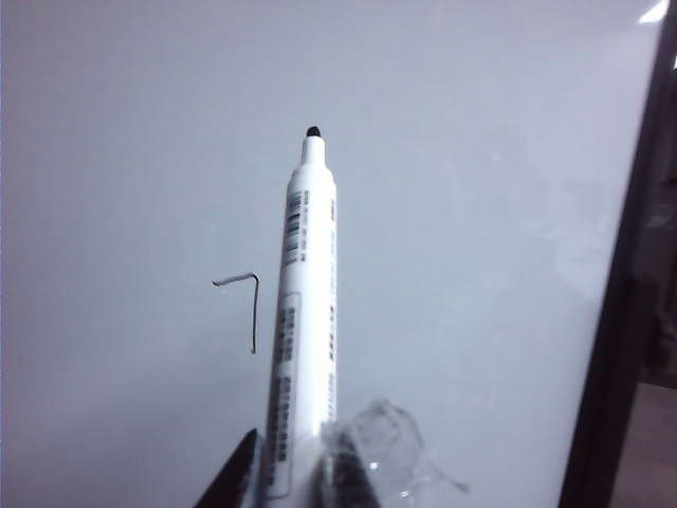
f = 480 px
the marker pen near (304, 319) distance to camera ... 105 millimetres
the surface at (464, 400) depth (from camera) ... 455 millimetres
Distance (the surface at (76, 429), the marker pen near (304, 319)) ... 602 millimetres
